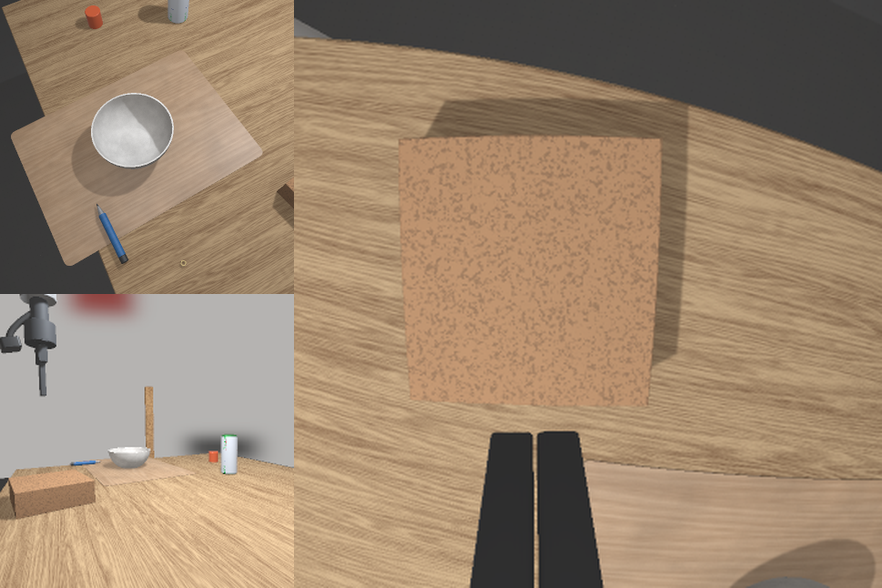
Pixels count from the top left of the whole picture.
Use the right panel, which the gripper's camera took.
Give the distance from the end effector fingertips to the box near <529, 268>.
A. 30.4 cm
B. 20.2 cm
B. 20.2 cm
